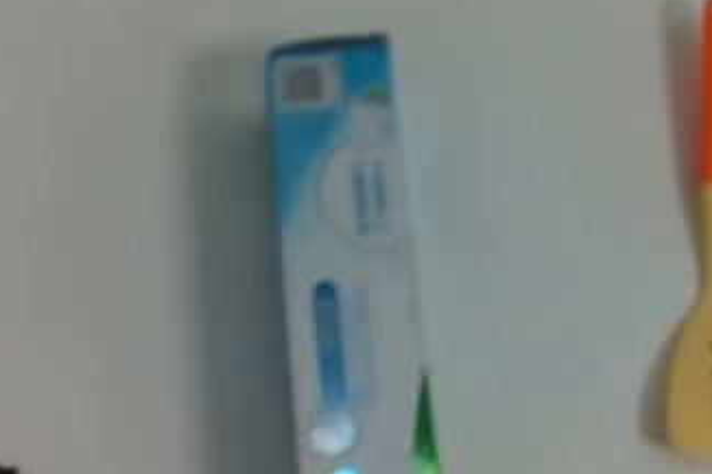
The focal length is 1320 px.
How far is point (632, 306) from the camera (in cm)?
48.6
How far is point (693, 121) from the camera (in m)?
0.516
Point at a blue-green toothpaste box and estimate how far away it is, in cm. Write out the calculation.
Location: (361, 394)
Endpoints: (291, 375), (421, 361)
Apparent span = sqrt((421 - 291)^2 + (375 - 361)^2) = 131 px
Real span: about 4.0 cm
Distance from the camera = focal length * real span / apparent span = 1320 * 4.0 / 131 = 40.3 cm
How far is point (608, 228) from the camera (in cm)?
49.5
